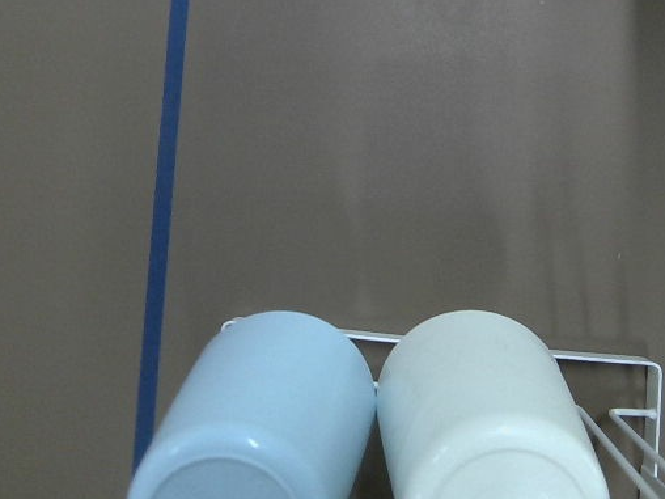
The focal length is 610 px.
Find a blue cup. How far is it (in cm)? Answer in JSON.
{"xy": [267, 422], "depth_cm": 16.8}
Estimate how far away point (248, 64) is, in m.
0.335
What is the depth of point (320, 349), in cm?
21.7
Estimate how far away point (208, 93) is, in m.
0.334
